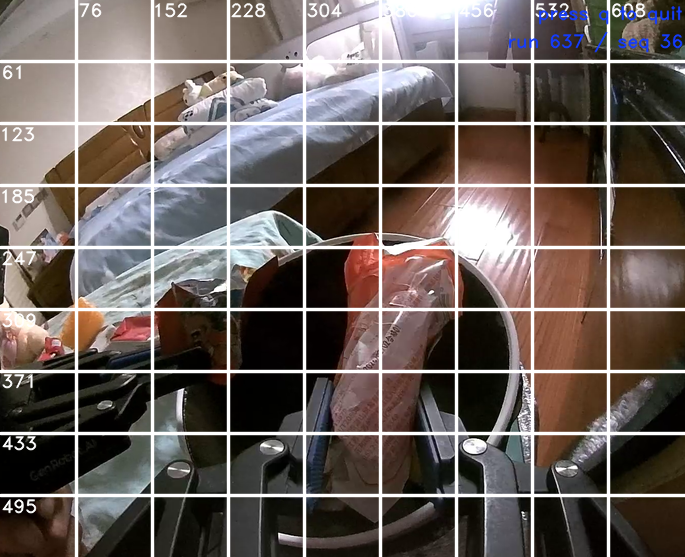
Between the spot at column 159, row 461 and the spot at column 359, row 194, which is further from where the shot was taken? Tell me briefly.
The spot at column 359, row 194, by depth.
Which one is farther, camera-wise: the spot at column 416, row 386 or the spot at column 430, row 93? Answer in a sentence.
The spot at column 430, row 93 lies farther out.
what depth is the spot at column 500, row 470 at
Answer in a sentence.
The camera is 6.0 cm from the spot at column 500, row 470.
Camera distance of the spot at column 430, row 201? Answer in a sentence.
The depth is 127.6 cm.
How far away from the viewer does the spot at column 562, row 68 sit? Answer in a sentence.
It's about 116.5 cm away.
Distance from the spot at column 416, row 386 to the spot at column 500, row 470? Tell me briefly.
About 4.2 cm, straight-line.
